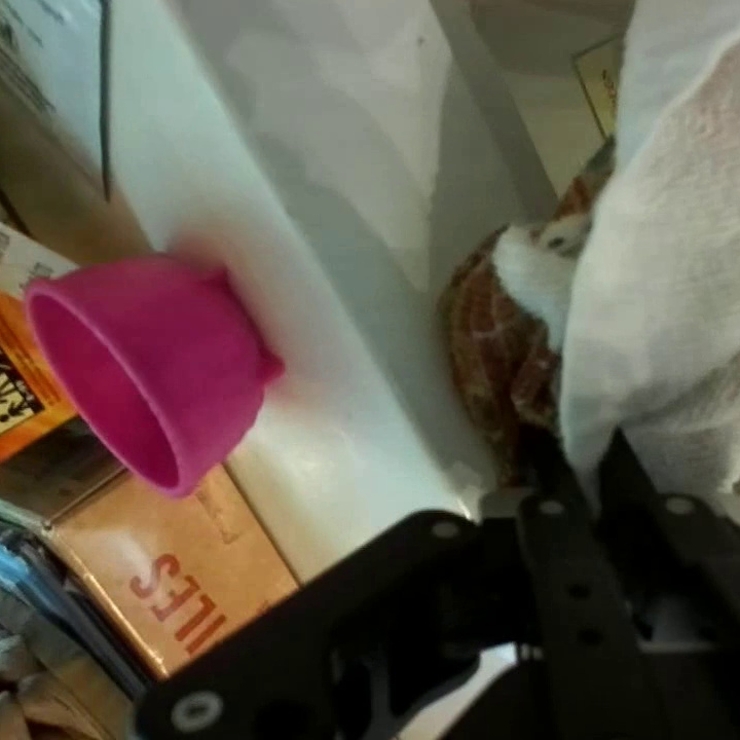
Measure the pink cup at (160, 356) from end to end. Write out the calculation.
Real size ~ 5.2 cm
Edge pixels: (104, 264), (223, 460)
Size in pixels = sqrt((223 - 104)**2 + (460 - 264)**2) = 229 px
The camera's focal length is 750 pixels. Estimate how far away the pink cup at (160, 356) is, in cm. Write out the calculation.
Depth = focal length * real size / size in pixels = 750 * 5.2 / 229 = 17.0 cm
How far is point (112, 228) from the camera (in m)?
0.204
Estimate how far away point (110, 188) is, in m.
0.193
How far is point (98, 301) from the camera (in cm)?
15.3
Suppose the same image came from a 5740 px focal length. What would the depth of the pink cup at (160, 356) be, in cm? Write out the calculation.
Depth = focal length * real size / size in pixels = 5740 * 5.2 / 229 = 130.3 cm
